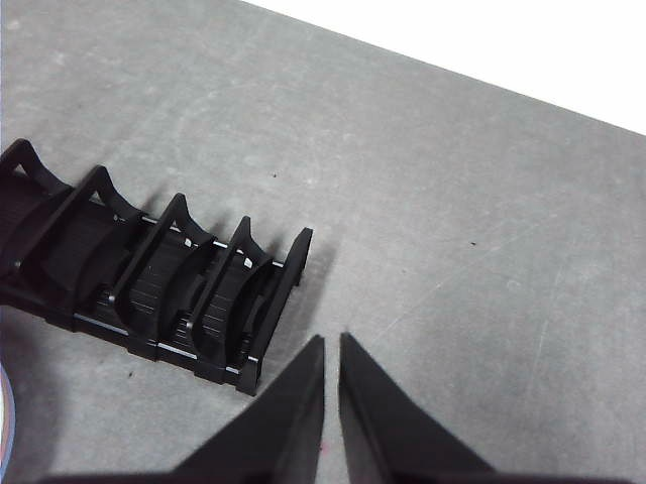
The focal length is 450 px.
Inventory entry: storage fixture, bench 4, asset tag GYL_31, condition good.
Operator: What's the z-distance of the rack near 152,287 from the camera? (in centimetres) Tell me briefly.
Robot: Estimated at 38 centimeters.
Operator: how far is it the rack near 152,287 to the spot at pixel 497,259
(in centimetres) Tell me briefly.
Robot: Approximately 34 centimeters.
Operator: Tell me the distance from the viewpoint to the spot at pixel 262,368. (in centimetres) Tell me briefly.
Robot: The spot at pixel 262,368 sits about 38 centimeters away.
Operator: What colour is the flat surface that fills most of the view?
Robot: Grey
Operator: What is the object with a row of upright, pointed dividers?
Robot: A slotted rack
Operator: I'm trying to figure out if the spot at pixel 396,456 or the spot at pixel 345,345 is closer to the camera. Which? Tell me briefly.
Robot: Closer: the spot at pixel 396,456
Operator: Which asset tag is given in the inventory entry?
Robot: The asset tag is GYL_31.
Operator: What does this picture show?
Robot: A black slotted rack sits on a grey surface, with the dark tips of a gripper at the bottom edge and part of a curved, pale-rimmed object at the left edge.
